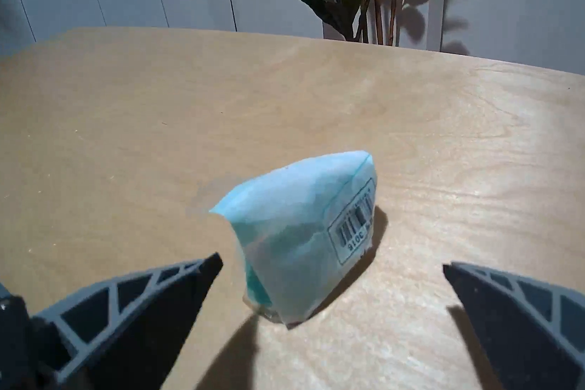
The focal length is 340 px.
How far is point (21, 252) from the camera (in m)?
0.177
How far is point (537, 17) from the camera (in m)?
1.223
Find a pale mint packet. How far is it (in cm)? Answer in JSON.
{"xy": [301, 220], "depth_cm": 11.7}
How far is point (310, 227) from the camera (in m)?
0.119
